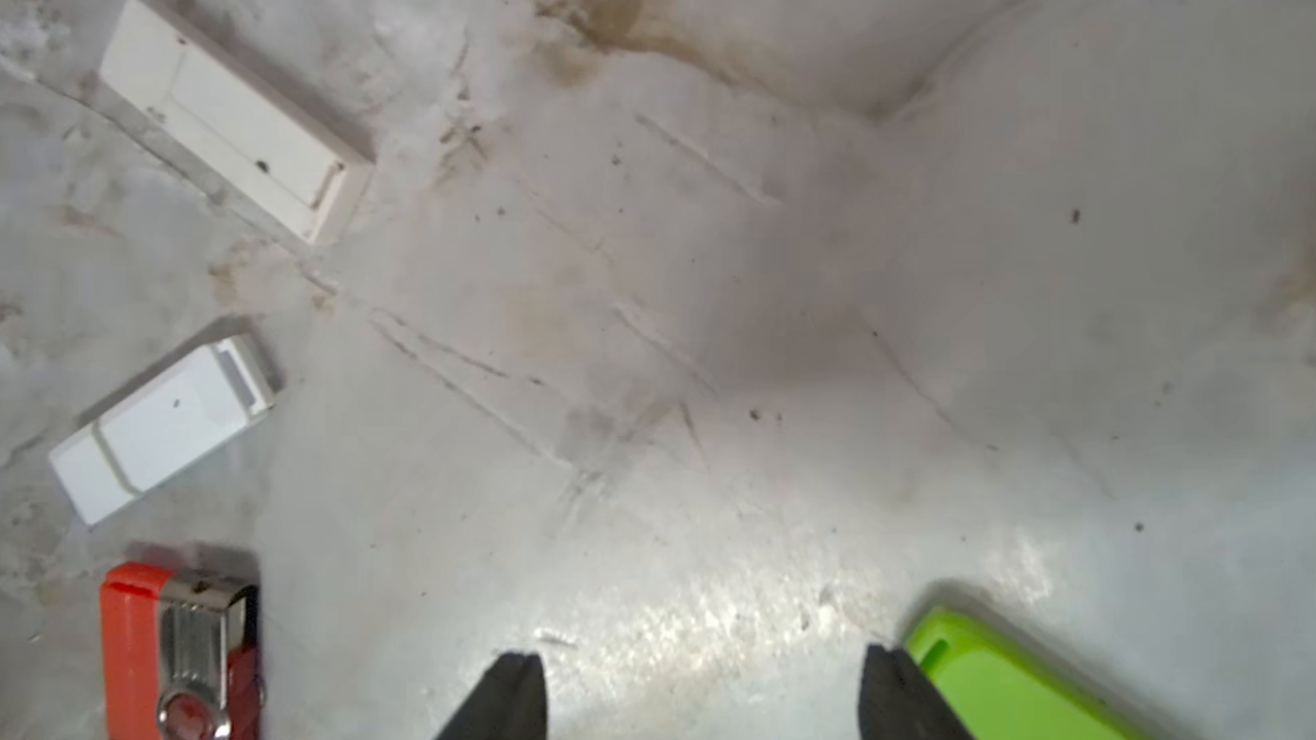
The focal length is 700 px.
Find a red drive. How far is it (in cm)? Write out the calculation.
Pixel: (180, 659)
Endpoints: (106, 698), (261, 691)
Span in pixels = √((261 − 106)² + (698 − 691)²) = 155 px
True span ≈ 3.6 cm
Depth = focal length × true span ÷ span in pixels = 700 × 3.6 ÷ 155 = 16.3 cm
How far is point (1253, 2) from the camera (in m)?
0.108
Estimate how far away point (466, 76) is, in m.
0.133
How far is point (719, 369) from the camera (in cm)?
13.2
